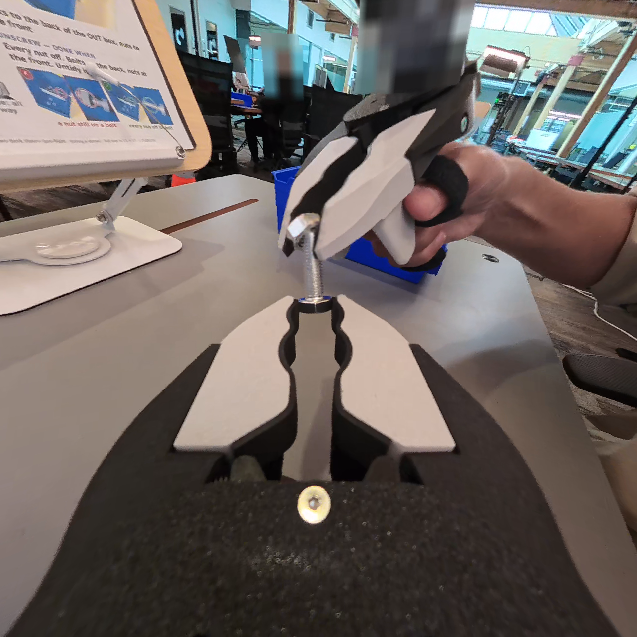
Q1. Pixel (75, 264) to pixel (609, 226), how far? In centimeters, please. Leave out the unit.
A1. 56.3

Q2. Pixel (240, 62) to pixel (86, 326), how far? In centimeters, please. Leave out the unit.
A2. 441.2

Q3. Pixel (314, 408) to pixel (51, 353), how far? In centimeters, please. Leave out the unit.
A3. 23.2

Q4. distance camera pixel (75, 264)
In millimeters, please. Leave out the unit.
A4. 326

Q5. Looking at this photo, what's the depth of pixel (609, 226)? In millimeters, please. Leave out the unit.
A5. 238

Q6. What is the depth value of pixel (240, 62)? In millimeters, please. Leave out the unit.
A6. 3272

